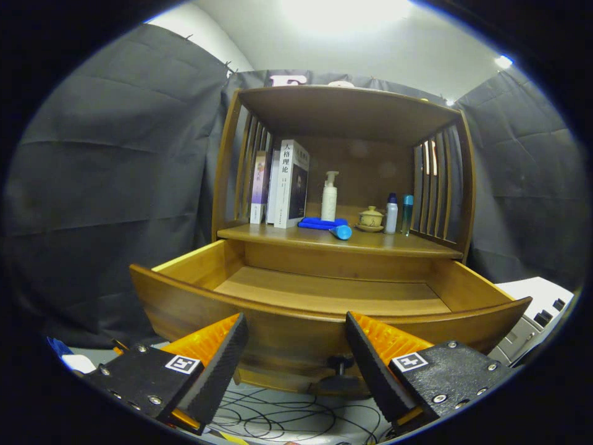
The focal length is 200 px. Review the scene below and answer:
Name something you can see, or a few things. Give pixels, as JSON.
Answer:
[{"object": "tabletop", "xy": [412, 244]}, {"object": "pulled-out drawer", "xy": [325, 308]}]

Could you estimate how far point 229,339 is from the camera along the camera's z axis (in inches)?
3.83

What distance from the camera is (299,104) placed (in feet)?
1.441

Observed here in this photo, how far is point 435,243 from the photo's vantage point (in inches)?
17.07

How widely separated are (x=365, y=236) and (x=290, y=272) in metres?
0.217

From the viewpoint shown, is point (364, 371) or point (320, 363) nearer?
point (364, 371)

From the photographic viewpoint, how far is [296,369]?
0.153m

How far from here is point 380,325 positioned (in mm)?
110

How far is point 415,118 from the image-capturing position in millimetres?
397

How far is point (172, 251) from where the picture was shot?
86.9 cm

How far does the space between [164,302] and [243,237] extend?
0.758ft

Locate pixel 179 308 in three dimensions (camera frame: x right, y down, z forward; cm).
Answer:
(-12.3, 10.1, 16.8)

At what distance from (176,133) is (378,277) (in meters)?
1.151

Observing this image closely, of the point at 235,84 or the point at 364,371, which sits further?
the point at 235,84

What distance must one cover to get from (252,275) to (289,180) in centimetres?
28.5

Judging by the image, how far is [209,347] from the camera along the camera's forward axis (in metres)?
0.087

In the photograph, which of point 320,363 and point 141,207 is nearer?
point 320,363

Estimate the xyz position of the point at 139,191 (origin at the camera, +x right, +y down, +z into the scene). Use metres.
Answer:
(-0.703, -0.168, 0.697)
